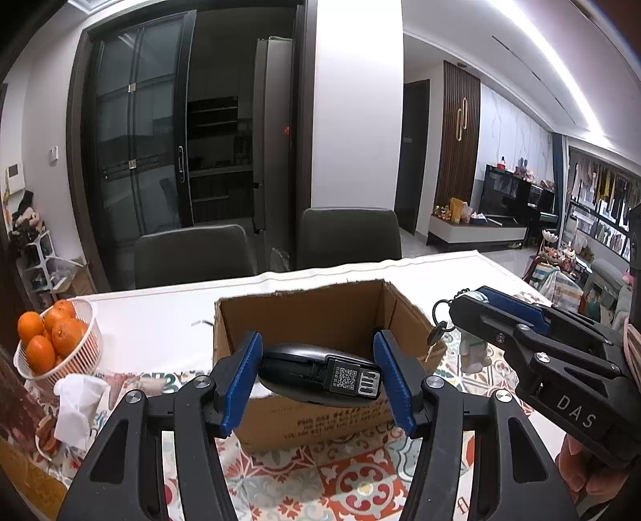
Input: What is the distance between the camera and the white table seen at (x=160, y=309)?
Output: 0.49 meters
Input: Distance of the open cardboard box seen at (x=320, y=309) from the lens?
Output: 0.33 meters
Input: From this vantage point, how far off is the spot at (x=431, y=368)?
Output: 0.23 meters
